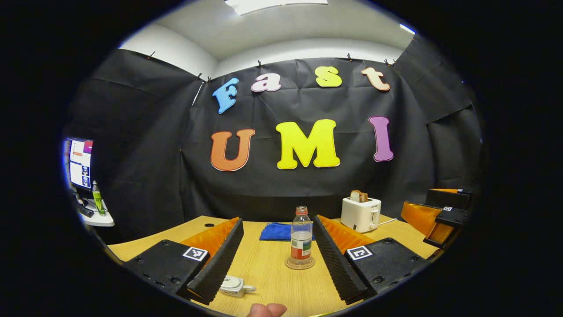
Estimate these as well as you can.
Input: How far does the point at column 191, row 233 lie from the point of view of this shot?
Output: approx. 17.0 inches
Input: Compute the depth of the round brown coaster at column 299, row 263 in camera coordinates.
Output: approx. 11.5 inches
Input: How much is the distance from the round brown coaster at column 299, row 263 to the folded blue cloth at column 276, row 231?
Output: approx. 9.9 inches
Input: Which one is closer to the lens, the point at column 164, row 146 or the folded blue cloth at column 276, row 231, in this image?
Output: the folded blue cloth at column 276, row 231
Input: At what distance from the camera does the point at column 294, row 177 appear?
Output: approx. 27.9 inches
Input: I need the depth offset of the point at column 290, row 192 relative to the point at column 208, row 239, please.
Output: approx. 23.8 inches
Input: what is distance of the point at column 305, row 168 to the camera
Output: approx. 28.0 inches
Input: Depth reading at the point at column 219, row 185?
Output: approx. 29.2 inches
